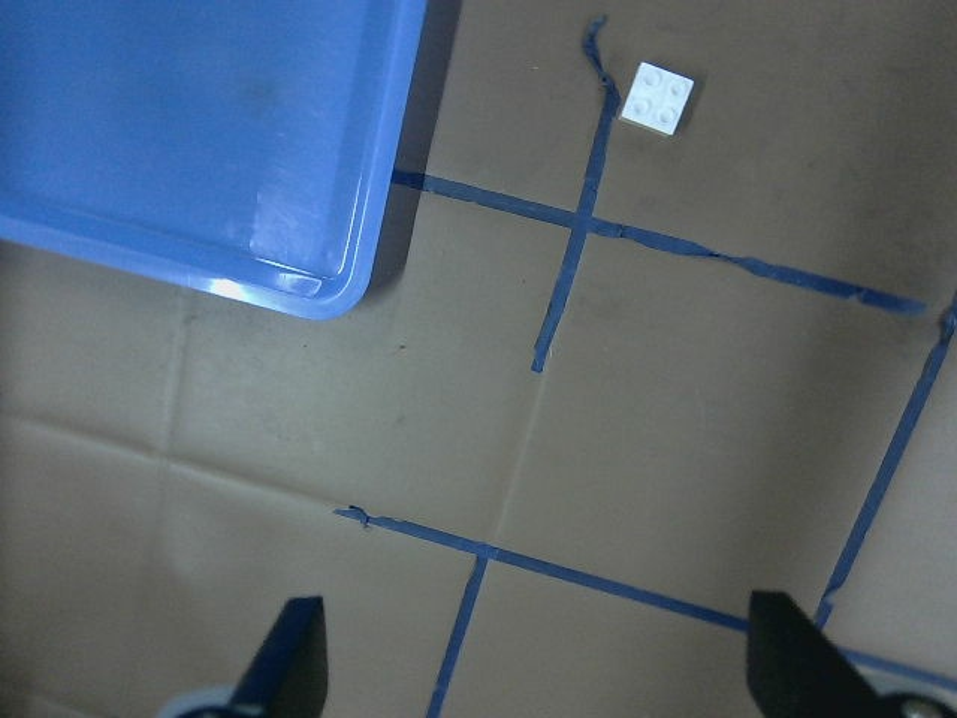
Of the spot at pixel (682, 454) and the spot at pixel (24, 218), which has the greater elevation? the spot at pixel (24, 218)
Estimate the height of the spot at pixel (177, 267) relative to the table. approximately 2.9 cm
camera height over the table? approximately 45.0 cm
